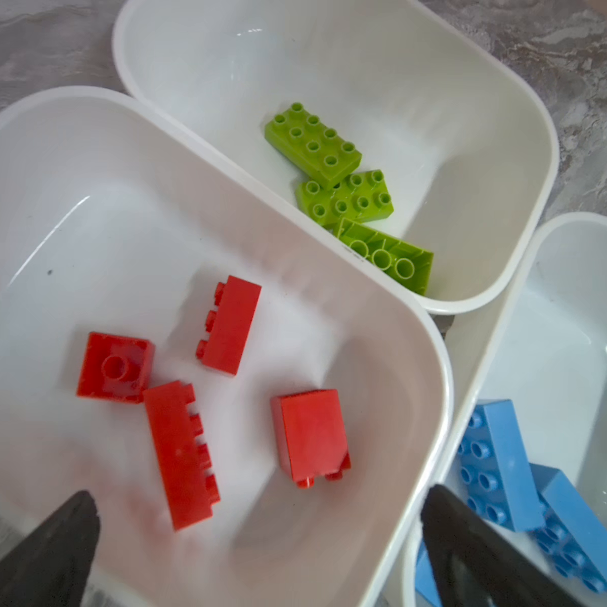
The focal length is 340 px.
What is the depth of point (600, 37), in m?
0.329
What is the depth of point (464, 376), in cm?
16.9
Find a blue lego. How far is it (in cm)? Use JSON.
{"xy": [583, 553], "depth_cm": 18.5}
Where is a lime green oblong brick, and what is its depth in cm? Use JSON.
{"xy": [307, 142], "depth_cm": 23.3}
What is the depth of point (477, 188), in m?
0.237
